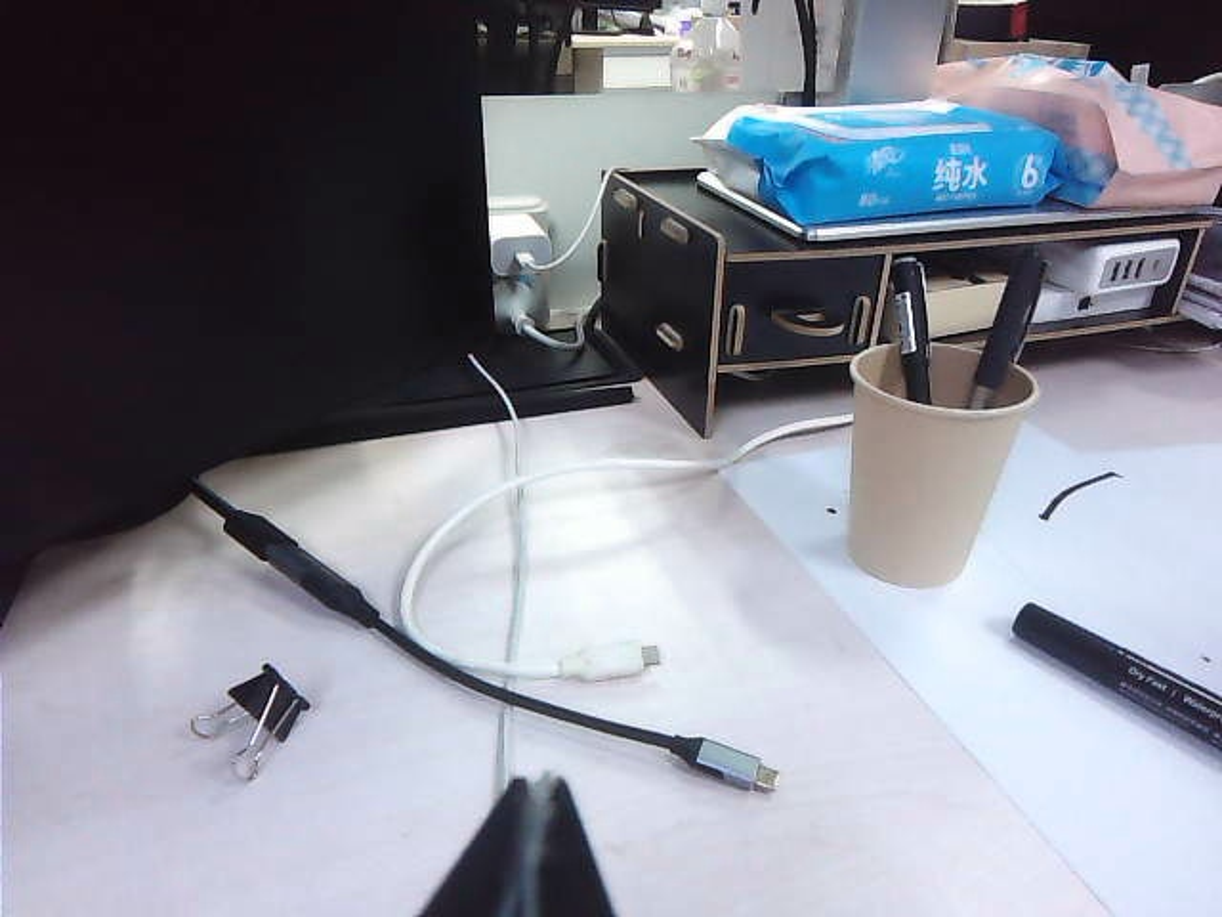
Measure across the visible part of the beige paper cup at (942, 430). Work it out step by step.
Real size ≈ 11.0 cm
Edges: (941, 584), (944, 345)
Apparent size = √((944 - 941)² + (584 - 345)²) = 239 px
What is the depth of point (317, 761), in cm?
29.9
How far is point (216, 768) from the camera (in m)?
0.295
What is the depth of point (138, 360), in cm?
33.6
